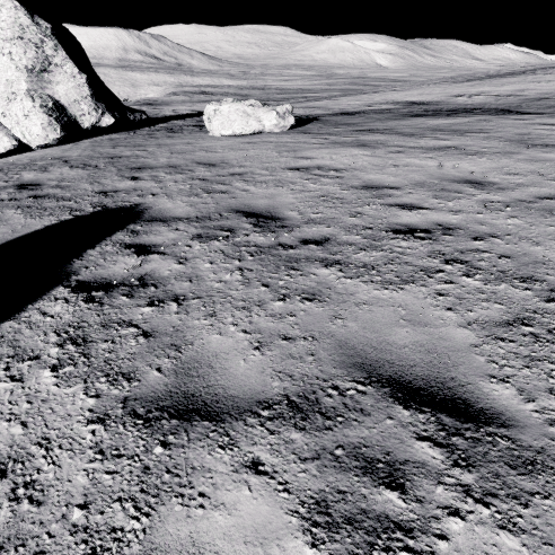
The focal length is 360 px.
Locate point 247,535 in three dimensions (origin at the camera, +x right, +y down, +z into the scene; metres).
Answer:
(-0.15, 1.32, 1.74)

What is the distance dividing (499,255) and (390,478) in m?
3.43

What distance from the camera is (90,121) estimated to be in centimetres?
1637

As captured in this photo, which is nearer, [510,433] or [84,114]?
[510,433]

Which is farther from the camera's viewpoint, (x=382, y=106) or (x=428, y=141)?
(x=382, y=106)

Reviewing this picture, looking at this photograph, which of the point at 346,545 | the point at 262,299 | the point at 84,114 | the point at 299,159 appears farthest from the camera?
the point at 84,114

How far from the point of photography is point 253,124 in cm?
1340

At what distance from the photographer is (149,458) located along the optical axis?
2124 millimetres

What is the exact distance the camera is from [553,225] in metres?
5.12

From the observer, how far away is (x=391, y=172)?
26.0 ft

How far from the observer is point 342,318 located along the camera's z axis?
3.38m

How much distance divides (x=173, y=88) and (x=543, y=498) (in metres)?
94.1

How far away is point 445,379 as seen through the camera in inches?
105

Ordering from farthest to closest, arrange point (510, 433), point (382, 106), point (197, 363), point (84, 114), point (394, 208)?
point (382, 106) → point (84, 114) → point (394, 208) → point (197, 363) → point (510, 433)

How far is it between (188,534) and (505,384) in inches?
93.1

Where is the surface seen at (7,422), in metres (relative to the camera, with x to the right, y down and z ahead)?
(-1.87, 1.00, 2.39)

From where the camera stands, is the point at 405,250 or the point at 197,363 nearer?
the point at 197,363

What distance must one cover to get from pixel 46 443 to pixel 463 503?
99.5 inches

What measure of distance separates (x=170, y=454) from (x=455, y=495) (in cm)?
166

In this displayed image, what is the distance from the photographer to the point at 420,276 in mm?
4032

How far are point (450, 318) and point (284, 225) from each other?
2.90 metres

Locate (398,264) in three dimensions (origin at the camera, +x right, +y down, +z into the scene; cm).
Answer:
(142, -14, 430)

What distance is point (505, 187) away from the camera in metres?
6.65
